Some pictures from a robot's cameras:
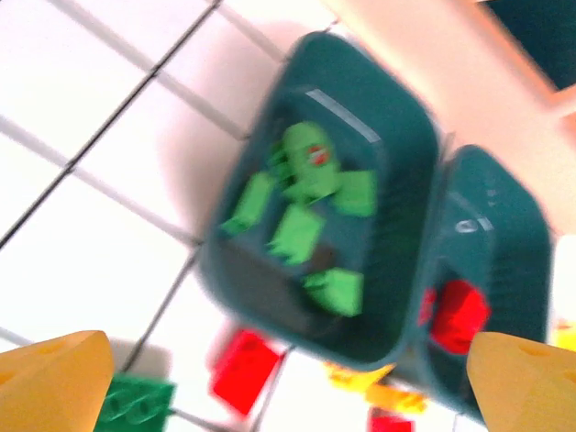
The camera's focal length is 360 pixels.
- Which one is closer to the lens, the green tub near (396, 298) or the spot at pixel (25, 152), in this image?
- the spot at pixel (25, 152)
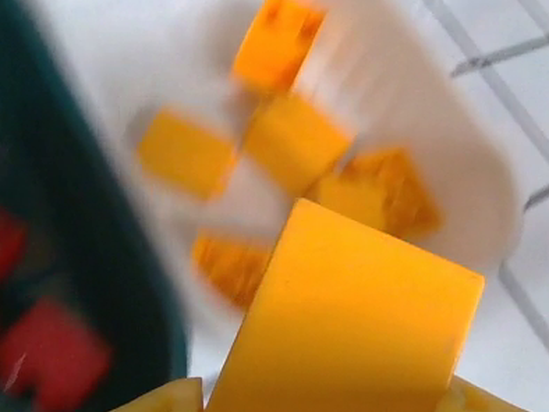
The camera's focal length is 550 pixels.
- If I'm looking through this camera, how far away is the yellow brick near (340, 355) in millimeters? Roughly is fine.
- ~77 millimetres
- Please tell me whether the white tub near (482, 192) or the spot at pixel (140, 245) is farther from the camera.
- the white tub near (482, 192)
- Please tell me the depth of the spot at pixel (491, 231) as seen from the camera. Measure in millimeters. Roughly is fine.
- ~232 millimetres
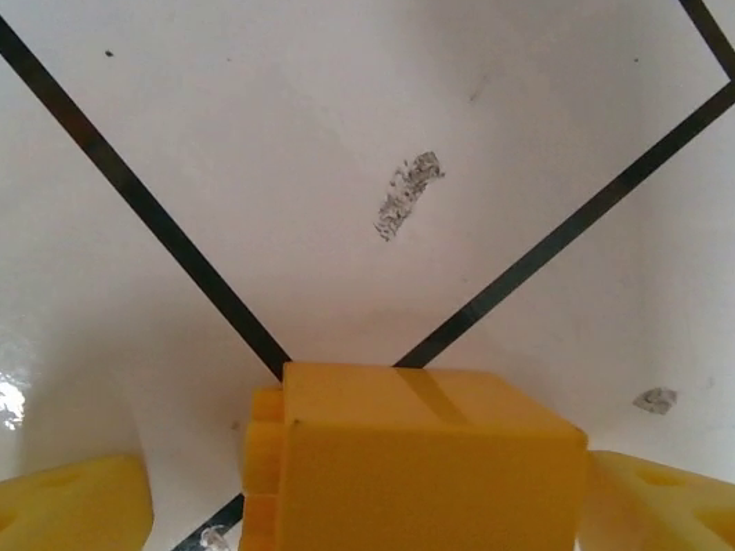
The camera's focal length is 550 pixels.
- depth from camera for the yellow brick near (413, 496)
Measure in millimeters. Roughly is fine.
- ~64 millimetres
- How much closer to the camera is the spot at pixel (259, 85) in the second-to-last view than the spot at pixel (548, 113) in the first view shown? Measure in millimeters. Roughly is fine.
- 112 millimetres
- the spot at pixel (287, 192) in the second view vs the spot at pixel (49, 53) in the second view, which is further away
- the spot at pixel (287, 192) in the second view
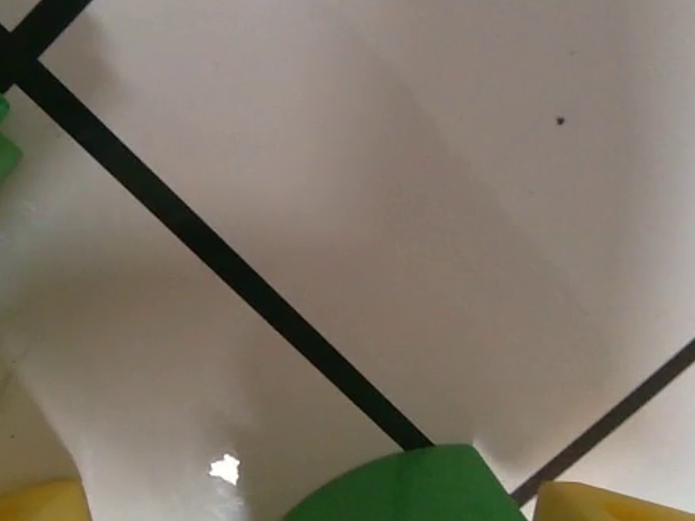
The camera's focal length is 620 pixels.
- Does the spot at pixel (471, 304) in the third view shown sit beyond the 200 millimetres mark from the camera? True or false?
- false
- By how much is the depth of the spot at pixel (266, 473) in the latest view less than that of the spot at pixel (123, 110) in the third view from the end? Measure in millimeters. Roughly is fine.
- 174 millimetres
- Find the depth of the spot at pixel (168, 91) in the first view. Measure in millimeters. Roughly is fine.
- ~281 millimetres
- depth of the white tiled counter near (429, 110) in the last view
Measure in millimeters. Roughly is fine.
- ~83 millimetres
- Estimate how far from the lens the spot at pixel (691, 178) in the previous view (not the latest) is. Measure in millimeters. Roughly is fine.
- ~105 millimetres
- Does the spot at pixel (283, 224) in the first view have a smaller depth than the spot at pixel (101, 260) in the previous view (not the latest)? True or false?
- false
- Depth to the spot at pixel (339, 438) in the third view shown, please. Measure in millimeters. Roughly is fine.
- ~63 millimetres
